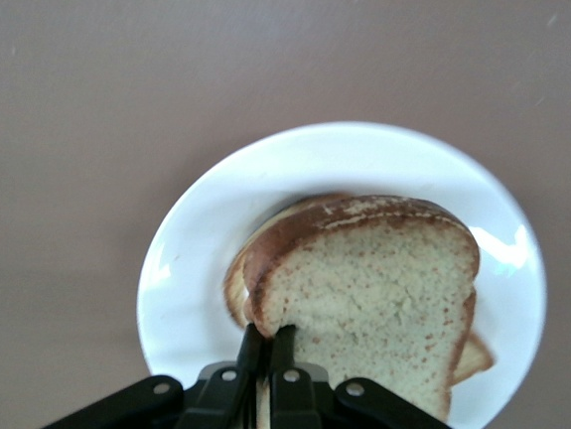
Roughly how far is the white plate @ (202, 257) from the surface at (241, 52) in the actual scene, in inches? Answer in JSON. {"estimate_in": 4}
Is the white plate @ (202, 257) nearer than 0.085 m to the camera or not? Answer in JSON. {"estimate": false}
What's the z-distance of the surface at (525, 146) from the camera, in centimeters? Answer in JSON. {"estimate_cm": 22}
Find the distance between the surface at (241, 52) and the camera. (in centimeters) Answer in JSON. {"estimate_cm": 21}
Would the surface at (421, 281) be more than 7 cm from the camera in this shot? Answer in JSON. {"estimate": true}
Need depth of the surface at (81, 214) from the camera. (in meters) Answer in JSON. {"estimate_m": 0.24}
